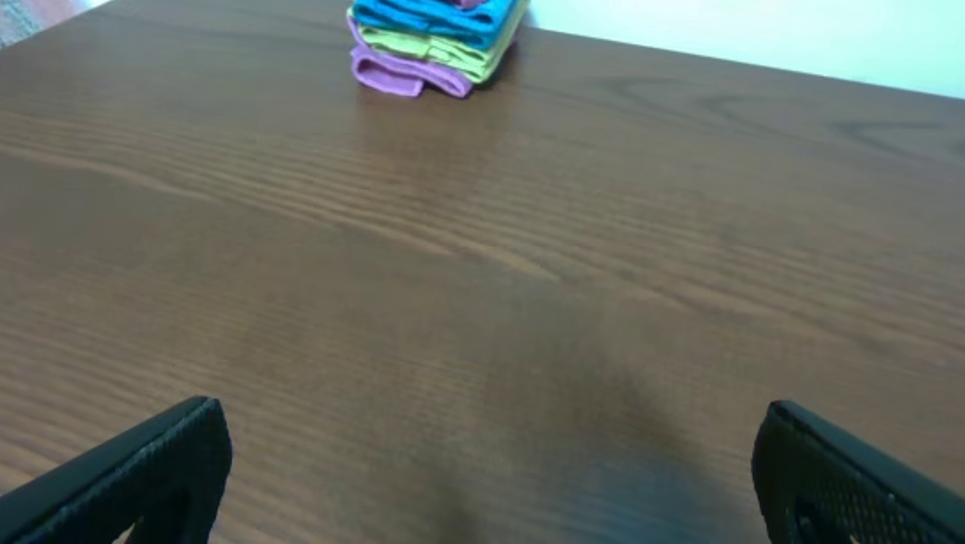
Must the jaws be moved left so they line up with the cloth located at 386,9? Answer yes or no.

Yes.

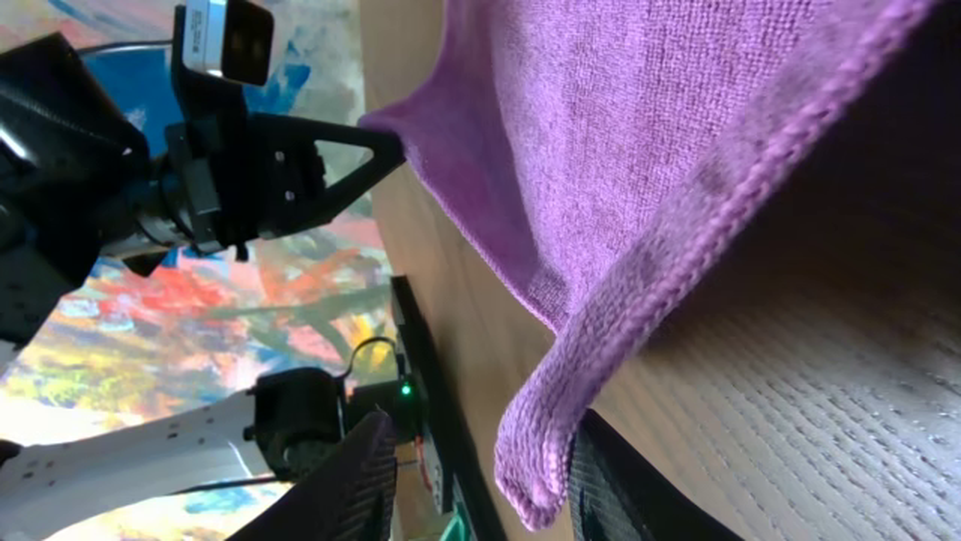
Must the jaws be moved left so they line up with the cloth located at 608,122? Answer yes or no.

No.

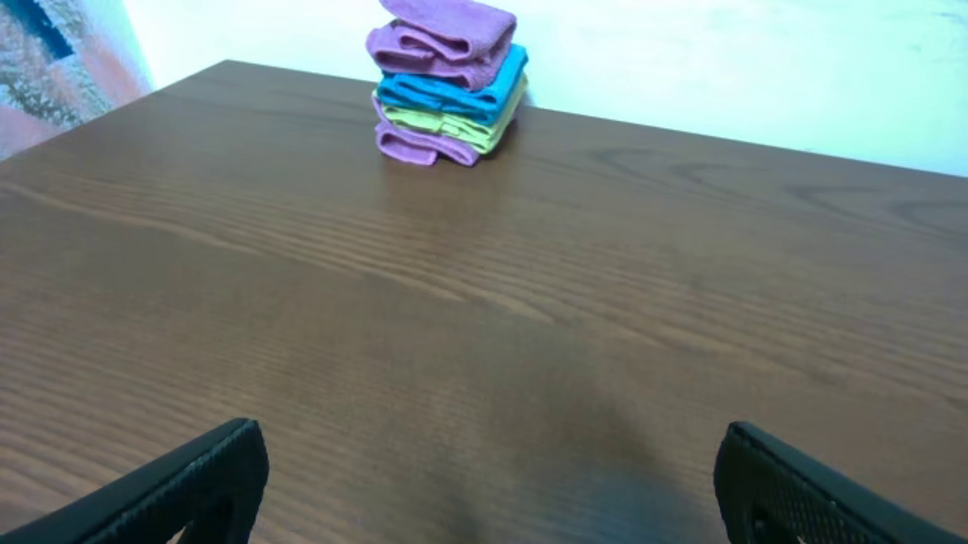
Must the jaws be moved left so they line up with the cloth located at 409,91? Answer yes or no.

Yes.

